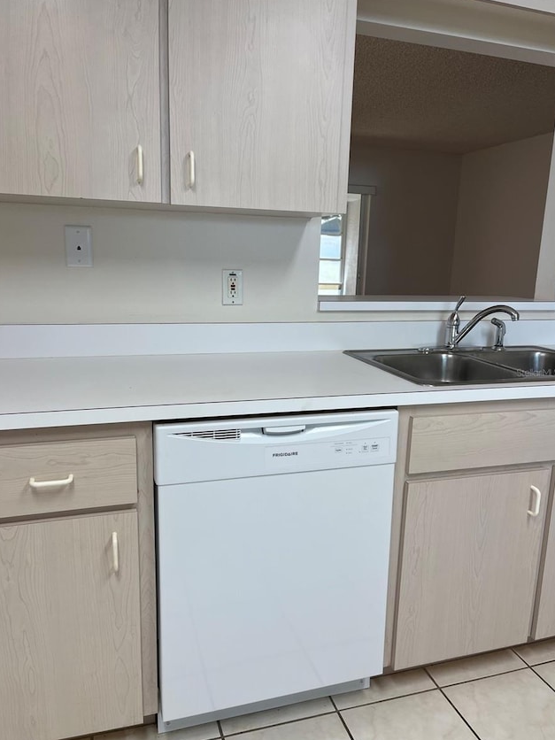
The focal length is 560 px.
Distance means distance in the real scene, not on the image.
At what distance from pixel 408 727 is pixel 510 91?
12.9 feet

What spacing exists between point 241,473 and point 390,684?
88 cm

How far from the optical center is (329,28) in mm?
1460

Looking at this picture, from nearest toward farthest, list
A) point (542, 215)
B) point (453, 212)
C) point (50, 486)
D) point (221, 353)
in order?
point (50, 486)
point (221, 353)
point (542, 215)
point (453, 212)

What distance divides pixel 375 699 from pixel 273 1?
74.6 inches

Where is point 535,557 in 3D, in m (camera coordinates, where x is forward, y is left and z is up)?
(1.63, -0.76, -0.55)

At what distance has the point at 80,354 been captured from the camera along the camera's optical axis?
168 centimetres

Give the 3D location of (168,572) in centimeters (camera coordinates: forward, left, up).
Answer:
(127, 25, -46)

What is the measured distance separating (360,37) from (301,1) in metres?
1.73

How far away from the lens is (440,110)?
14.6 ft

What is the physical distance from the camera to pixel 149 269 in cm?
174

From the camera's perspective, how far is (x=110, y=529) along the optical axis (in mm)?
1238

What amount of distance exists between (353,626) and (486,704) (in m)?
0.49

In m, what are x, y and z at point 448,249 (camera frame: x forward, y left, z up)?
(6.54, -2.00, 1.42)

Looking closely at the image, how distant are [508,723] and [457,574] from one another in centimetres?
41

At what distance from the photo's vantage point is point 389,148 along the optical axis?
19.7 feet

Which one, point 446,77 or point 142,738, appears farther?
point 446,77

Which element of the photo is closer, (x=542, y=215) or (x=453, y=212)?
(x=542, y=215)

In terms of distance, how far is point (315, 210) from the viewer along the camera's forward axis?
61.3 inches

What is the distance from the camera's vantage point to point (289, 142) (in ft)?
4.89

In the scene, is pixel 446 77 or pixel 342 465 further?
pixel 446 77

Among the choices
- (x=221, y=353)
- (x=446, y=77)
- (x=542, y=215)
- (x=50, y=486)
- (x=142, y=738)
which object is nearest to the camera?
(x=50, y=486)

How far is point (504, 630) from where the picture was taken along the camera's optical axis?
5.45ft
